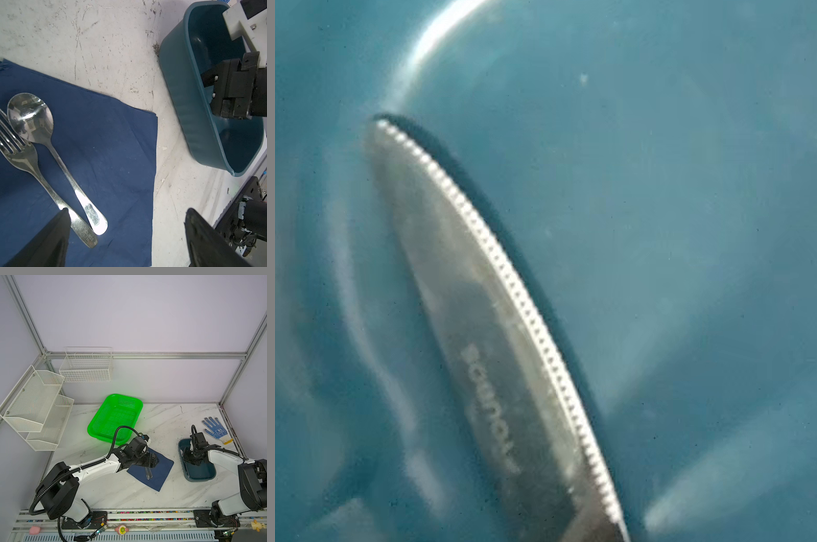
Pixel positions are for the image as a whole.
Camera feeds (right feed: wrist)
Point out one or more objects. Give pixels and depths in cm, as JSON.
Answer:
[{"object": "knife", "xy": [488, 336], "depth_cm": 8.9}]

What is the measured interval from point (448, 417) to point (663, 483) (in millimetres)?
28

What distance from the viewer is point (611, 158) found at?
8.6 centimetres

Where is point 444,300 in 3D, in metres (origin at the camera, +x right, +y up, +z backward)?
(-0.012, -0.003, -0.090)

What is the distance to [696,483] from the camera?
0.279 ft

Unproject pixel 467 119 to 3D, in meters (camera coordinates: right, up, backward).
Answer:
(-0.009, 0.018, -0.087)

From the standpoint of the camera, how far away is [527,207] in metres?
0.088

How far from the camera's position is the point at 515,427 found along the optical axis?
90mm

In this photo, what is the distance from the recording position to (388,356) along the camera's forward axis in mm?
92

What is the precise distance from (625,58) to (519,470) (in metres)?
0.050

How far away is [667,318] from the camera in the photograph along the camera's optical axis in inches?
3.36

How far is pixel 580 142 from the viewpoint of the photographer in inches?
3.42

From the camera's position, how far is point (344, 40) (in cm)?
7.9

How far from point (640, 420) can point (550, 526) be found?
0.058 ft

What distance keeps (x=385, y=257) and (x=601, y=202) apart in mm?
28
